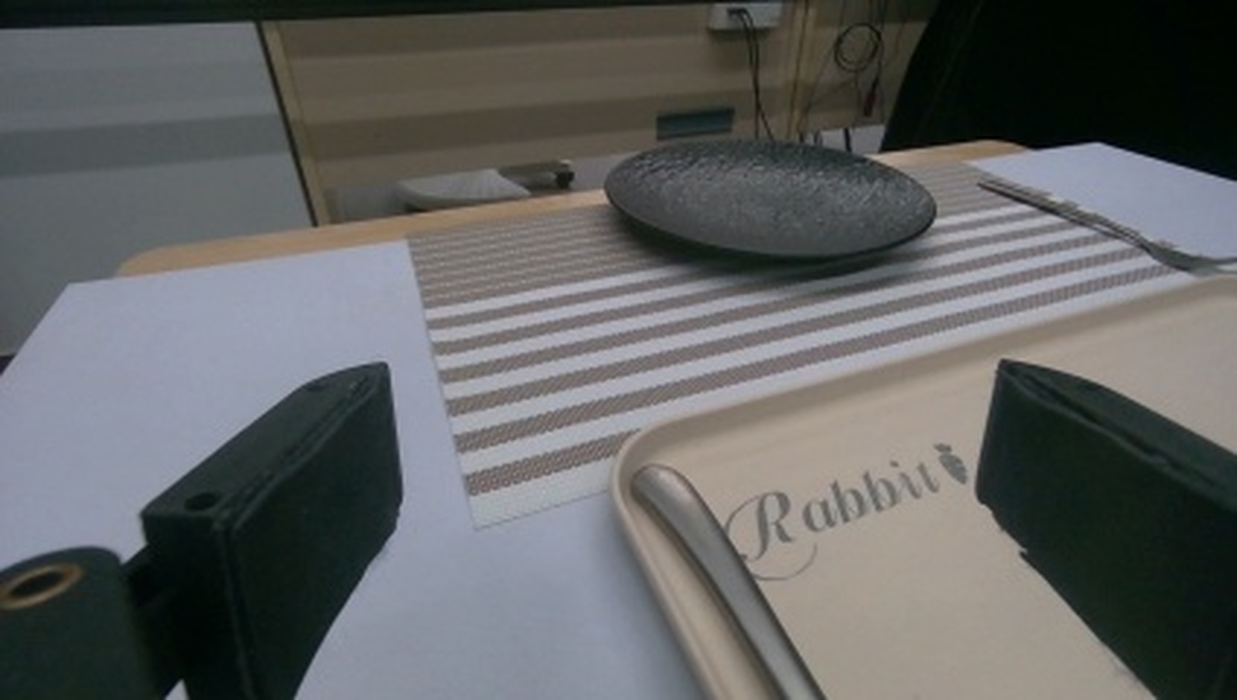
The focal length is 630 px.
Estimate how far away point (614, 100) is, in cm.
143.1
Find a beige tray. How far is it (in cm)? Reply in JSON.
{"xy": [920, 616], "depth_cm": 17.8}
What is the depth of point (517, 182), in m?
1.931
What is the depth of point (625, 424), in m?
0.248
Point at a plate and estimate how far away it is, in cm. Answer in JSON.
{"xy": [765, 196], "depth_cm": 43.1}
